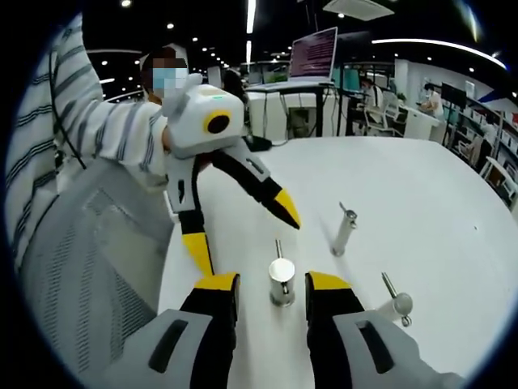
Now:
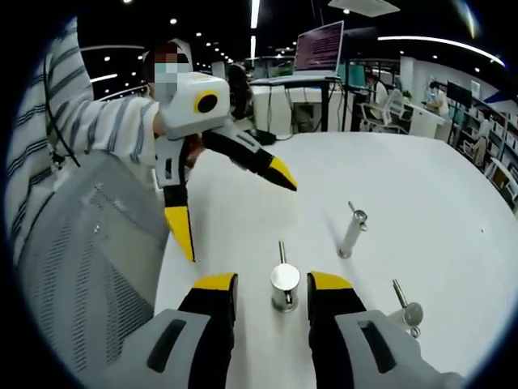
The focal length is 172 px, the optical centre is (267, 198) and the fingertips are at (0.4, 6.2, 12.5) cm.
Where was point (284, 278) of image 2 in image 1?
[281, 271]
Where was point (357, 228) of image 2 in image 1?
[348, 227]
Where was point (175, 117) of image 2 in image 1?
[184, 136]
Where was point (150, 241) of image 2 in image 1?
[150, 242]
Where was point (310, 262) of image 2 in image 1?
[305, 259]
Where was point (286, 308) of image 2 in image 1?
[283, 302]
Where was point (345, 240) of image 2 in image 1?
[337, 239]
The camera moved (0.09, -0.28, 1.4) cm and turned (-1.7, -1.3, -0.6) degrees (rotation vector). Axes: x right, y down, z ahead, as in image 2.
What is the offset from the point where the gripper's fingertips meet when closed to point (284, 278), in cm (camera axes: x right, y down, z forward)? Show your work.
Same point in image 1: (281, 271)
Lens distortion: small
Corrected for the turn = (281, 271) rotated by (1.7, 1.3, 0.6) degrees = (284, 265)
Disparity in y = 265 - 278 = -13 px
Pixels from centre = 265 - 198 = 67 px
Depth = (focal length * move down - pixels from centre * move ahead) / disparity = (172 * (-0.28) - 67 * 1.4) / (-13) = (-48.16 - 93.8) / (-13) = -141.96 / (-13) = 10.9 cm
Right of the camera: about 1.1 cm
Down from the camera: about 5.5 cm
From the fingertips = (right, down, depth) - fingertips = (1.1, 5.5, 10.9) - (0.4, 6.2, 12.5) = (0.7, -0.7, -1.6) cm
Would closing now pinch that exact spot? yes
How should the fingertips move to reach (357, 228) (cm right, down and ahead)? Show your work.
Same point in image 1: (348, 227)
Lens distortion: too large to triangulate
Depth by eye: about 14.2 cm
Right of the camera: about 8.3 cm
Down from the camera: about 2.9 cm
From the fingertips = (right, down, depth) - fingertips = (8.3, 2.9, 14.2) - (0.4, 6.2, 12.5) = (7.9, -3.3, 1.7) cm
Would closing now pinch that exact spot? no
